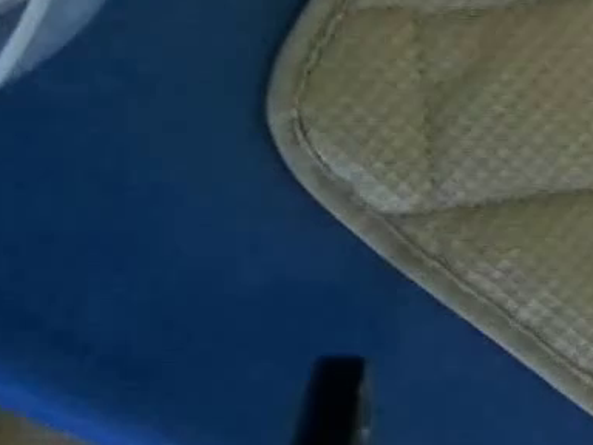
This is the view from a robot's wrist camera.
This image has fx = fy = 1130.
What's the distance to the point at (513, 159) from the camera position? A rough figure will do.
Looks like 30cm.
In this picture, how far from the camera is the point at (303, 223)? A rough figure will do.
It's roughly 32cm from the lens.
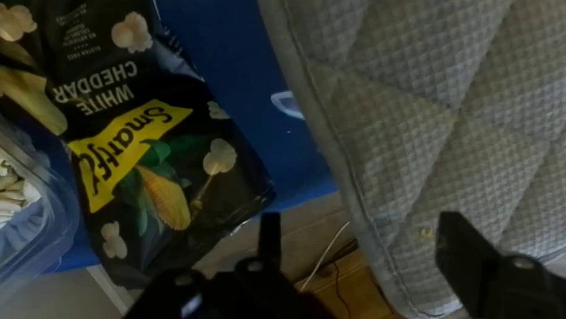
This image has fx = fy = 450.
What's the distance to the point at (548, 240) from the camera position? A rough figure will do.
Looks like 22cm.
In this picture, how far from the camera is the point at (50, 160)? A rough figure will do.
It's roughly 23cm from the lens.
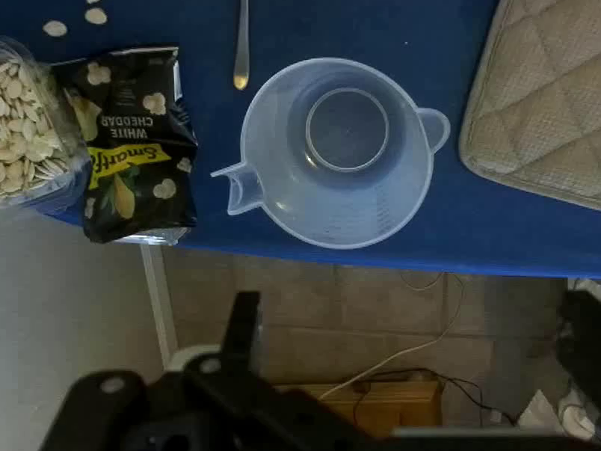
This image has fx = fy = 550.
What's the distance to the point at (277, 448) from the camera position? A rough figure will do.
Looks like 9cm.
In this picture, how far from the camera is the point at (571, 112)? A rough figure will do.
It's roughly 44cm from the lens.
